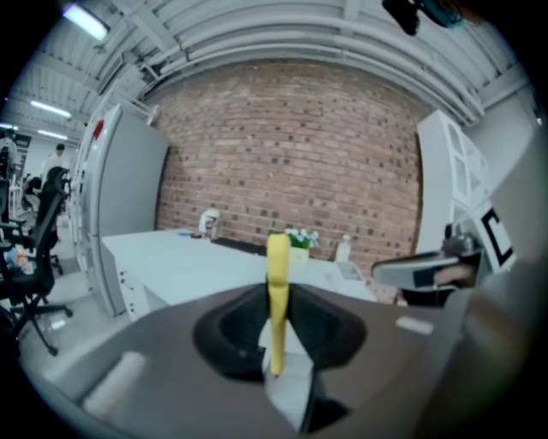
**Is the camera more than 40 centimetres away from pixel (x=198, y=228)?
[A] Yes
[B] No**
A

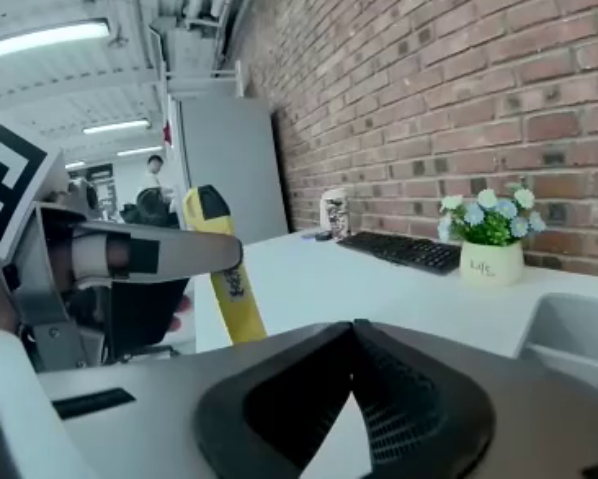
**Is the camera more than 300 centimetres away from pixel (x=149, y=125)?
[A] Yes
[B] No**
A

